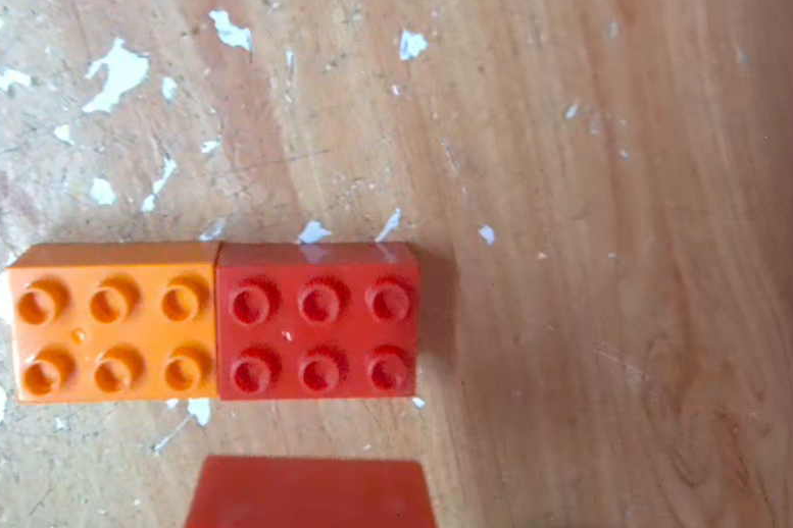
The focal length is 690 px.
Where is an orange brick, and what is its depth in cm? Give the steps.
Pixel: (109, 305)
Edge pixels: (12, 323), (215, 321)
Size in the image = √((215 - 12)² + (323 - 321)²) = 203 px
Actual size ≈ 4.6 cm
Depth = focal length · actual size / size in the image = 690 · 4.6 / 203 = 15.6 cm
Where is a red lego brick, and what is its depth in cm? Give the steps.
Pixel: (320, 305)
Edge pixels: (217, 322), (416, 322)
Size in the image = 416 - 217 = 199 px
Actual size ≈ 4.8 cm
Depth = focal length · actual size / size in the image = 690 · 4.8 / 199 = 16.6 cm
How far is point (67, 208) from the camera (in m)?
0.178
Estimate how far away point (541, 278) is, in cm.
18.7
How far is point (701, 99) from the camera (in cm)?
18.1
